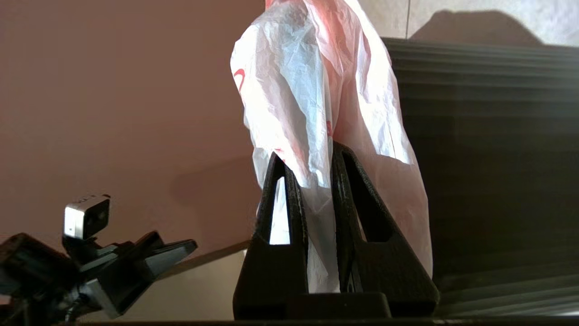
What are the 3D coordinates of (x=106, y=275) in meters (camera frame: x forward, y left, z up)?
(0.309, 0.198, -0.120)

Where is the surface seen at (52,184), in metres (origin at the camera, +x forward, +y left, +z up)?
(0.483, 0.401, -0.033)

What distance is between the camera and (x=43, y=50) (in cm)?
44.2

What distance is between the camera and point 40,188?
0.475m

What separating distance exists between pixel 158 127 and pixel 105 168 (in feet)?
0.391

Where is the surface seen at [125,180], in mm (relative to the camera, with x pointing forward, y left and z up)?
(550, 314, -31)

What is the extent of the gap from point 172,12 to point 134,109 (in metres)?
0.192

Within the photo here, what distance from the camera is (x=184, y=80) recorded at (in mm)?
572

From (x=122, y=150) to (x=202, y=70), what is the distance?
218 millimetres

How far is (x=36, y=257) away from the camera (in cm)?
32.1

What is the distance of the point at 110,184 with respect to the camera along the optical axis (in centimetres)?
53.7

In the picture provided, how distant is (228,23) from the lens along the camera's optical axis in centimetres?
59.6

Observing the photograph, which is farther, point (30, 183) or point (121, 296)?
point (30, 183)

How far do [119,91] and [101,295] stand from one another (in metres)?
0.356

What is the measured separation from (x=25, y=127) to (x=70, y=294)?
29.9cm

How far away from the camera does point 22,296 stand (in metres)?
0.305

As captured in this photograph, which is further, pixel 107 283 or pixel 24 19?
pixel 24 19

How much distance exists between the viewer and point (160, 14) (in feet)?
1.708

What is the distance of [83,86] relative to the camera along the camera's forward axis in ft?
1.578

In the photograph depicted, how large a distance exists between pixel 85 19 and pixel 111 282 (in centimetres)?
41.5
